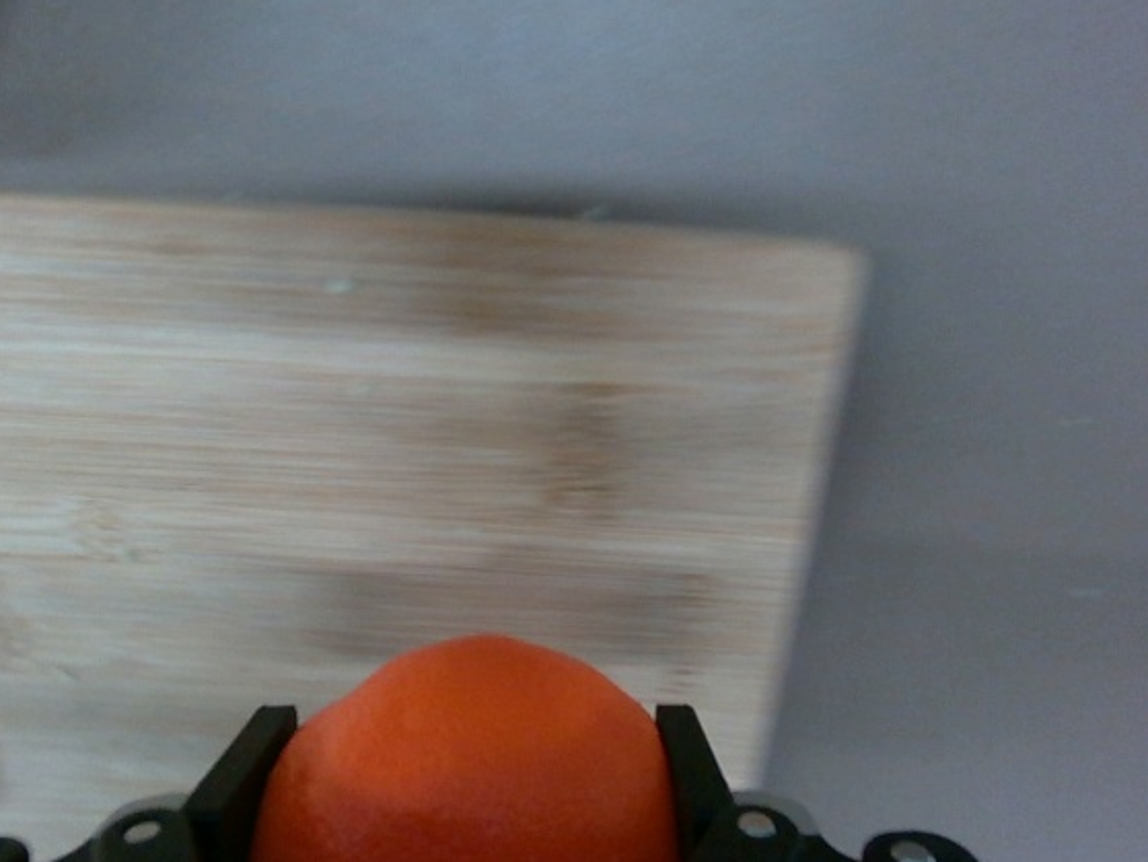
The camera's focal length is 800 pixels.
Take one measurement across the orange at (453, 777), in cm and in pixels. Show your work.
Physical size ≈ 6.5 cm
Edge pixels: (270, 777), (667, 777)
Size in the image = 667 − 270 = 397 px
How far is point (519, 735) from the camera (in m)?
0.12
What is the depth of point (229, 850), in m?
0.12
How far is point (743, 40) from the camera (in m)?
0.17
